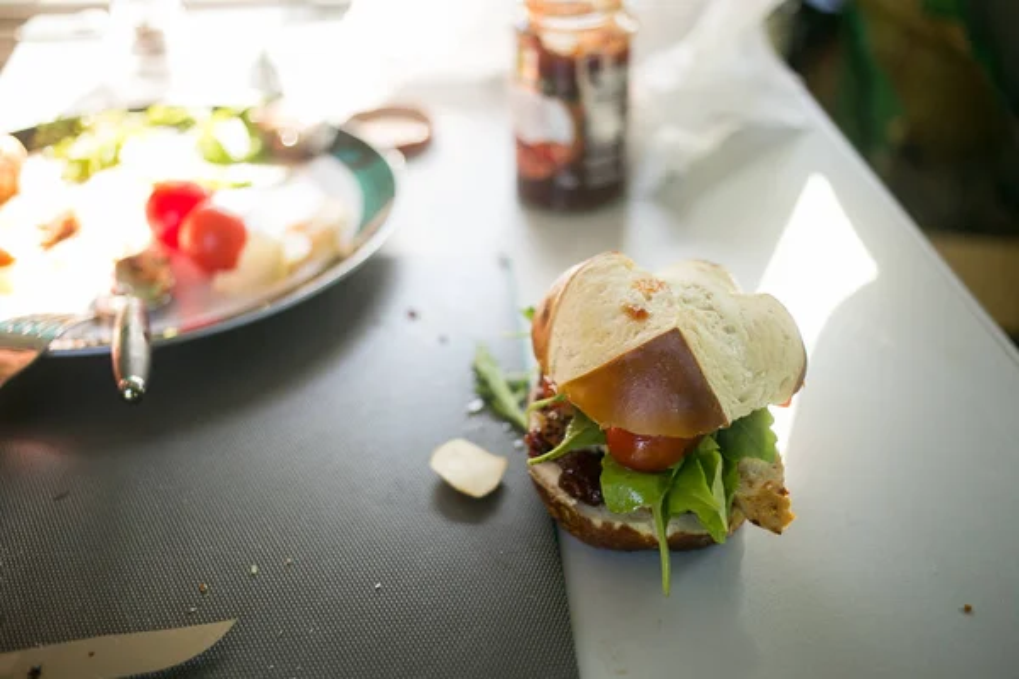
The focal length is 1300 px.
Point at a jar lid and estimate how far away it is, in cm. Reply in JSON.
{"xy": [393, 128], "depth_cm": 69.7}
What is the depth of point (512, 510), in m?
0.460
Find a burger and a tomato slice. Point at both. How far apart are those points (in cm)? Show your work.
Burger: at (661, 406), depth ≈ 40.8 cm
Tomato slice: at (646, 450), depth ≈ 41.7 cm
Difference in the image plane ≈ 1.5 cm
Depth difference = 41.7 − 40.8 = 0.9 cm
Total distance = √(difference in the image plane² + depth difference²) = √(1.5² + 0.9²) = 1.7 cm
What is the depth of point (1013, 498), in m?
0.457
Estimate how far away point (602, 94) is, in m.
0.582
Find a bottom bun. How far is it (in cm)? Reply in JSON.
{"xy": [617, 523], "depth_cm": 42.9}
